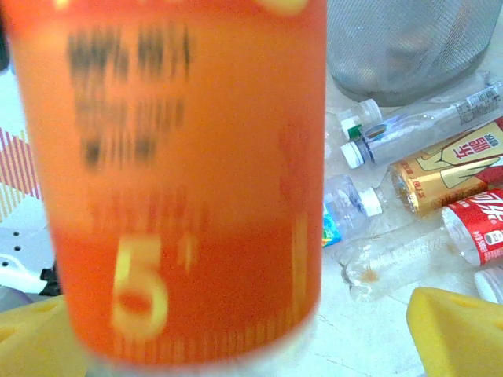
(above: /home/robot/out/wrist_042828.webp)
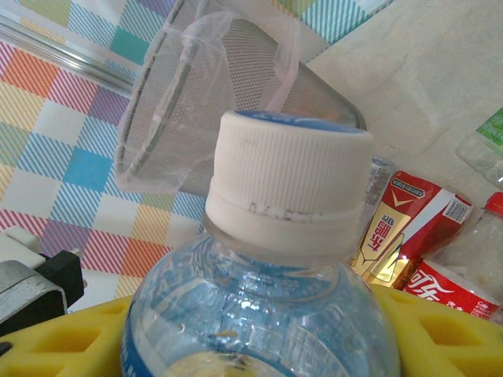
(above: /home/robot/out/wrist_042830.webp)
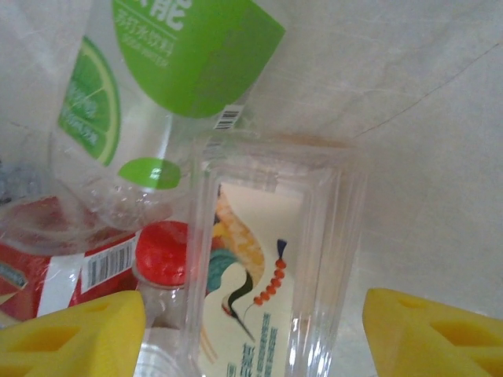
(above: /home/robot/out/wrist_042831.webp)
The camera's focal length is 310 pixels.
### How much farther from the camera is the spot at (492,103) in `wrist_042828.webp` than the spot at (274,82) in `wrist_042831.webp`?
19.5 centimeters

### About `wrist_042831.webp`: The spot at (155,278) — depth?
12.8 centimeters

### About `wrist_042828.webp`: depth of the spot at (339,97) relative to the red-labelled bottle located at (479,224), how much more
21.6 centimeters

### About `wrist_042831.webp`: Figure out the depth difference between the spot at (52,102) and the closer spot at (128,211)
7.8 centimeters

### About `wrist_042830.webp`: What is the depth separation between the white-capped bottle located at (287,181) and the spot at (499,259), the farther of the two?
20.6 centimeters

